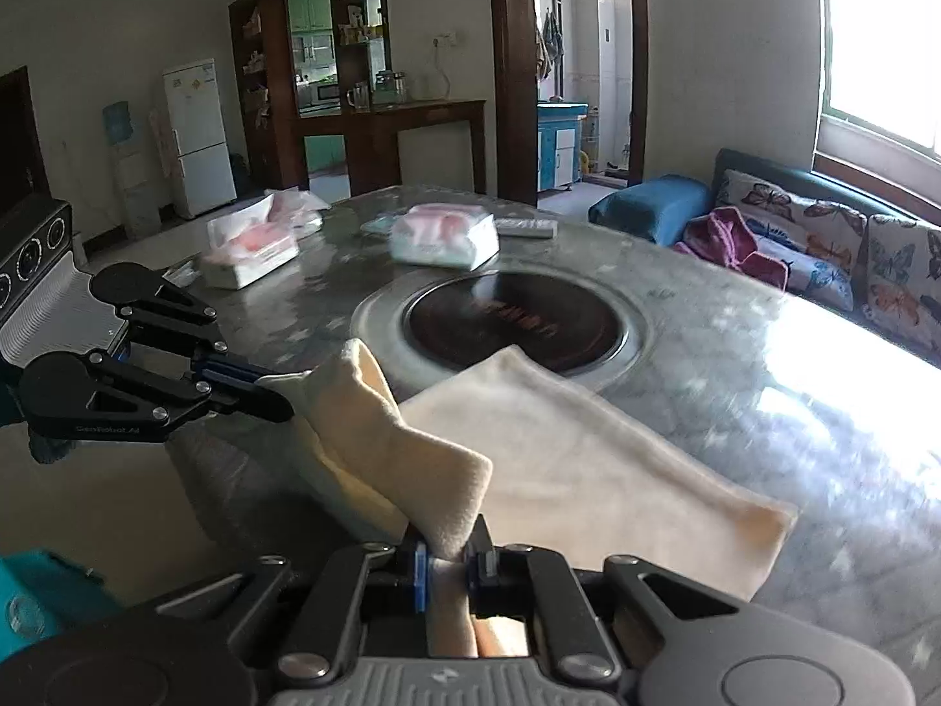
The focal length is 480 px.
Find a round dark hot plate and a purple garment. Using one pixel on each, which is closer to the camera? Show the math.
Round dark hot plate: pixel (461, 321), depth ≈ 50.7 cm
Purple garment: pixel (720, 236), depth ≈ 129.8 cm
Compare the depths: 50.7 < 129.8
Closer: round dark hot plate
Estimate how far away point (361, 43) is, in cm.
275.8
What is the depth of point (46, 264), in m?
0.190
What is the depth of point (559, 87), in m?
3.491
